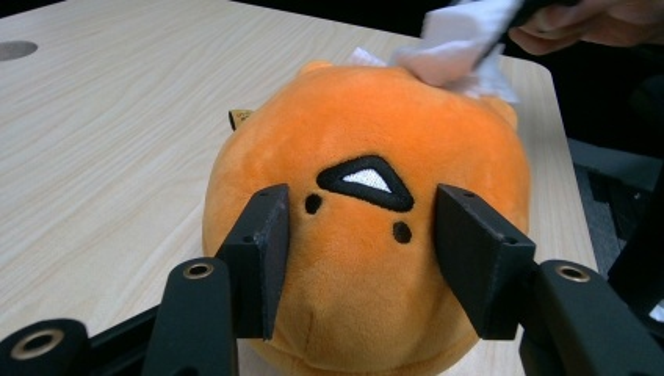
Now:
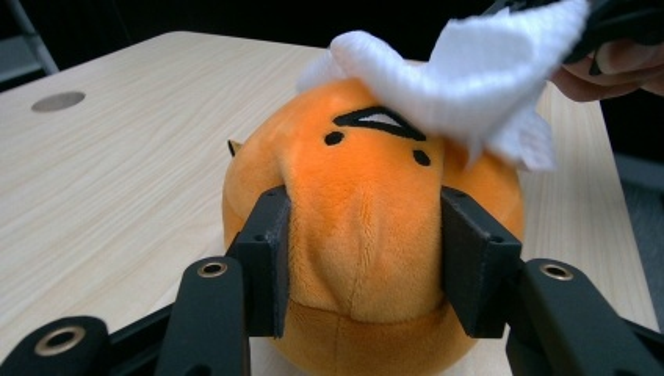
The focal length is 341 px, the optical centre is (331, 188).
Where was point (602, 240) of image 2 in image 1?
[557, 193]
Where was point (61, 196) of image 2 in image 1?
[30, 150]
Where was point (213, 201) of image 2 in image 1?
[201, 157]
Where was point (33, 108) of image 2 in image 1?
out of view
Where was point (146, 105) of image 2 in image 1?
[112, 60]
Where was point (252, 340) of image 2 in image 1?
hidden
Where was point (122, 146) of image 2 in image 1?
[92, 101]
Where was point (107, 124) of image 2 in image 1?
[70, 78]
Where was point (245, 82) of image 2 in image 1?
[218, 42]
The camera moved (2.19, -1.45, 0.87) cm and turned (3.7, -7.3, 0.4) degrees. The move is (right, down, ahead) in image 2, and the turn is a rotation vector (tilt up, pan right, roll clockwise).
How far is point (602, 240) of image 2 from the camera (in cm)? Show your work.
Match in image 1: (557, 193)
Lens distortion: small
Corrected for the turn = (557, 193) rotated by (-3.7, 7.3, -0.4) degrees = (627, 215)
Disparity in x = 627 - 602 = 25 px
Pixels from centre = 627 - 331 = 296 px
Depth = (focal length * move right - pixels from centre * move ahead) / disparity = (341 * 2.19 - 296 * 0.87) / 25 = (746.79 - 257.52) / 25 = 489.27 / 25 = 19.6 cm
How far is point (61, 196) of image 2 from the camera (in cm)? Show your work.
Match in image 1: (30, 150)
Lens distortion: small
Corrected for the turn = (30, 150) rotated by (-3.7, 7.3, -0.4) degrees = (101, 176)
Disparity in x = 101 - 61 = 40 px
Pixels from centre = 101 - 331 = -230 px
Depth = (focal length * move right - pixels from centre * move ahead) / disparity = (341 * 2.19 - (-230) * 0.87) / 40 = (746.79 - (-200.1)) / 40 = 946.89 / 40 = 23.7 cm
